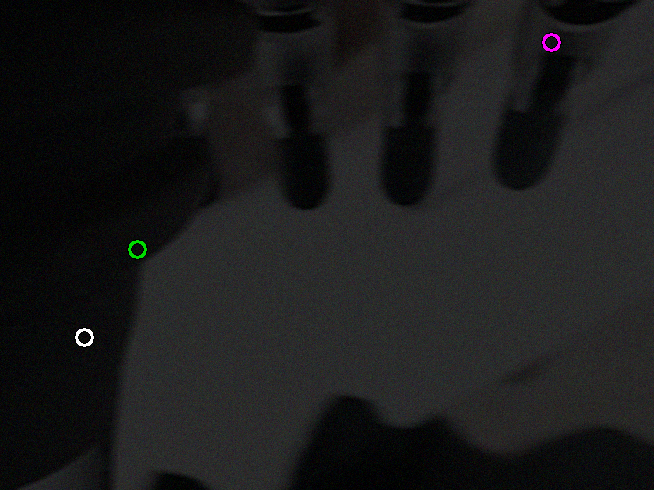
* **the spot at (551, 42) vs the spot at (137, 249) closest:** The spot at (137, 249)
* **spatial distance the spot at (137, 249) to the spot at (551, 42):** 12.3 cm
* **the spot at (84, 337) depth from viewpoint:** 6.4 cm
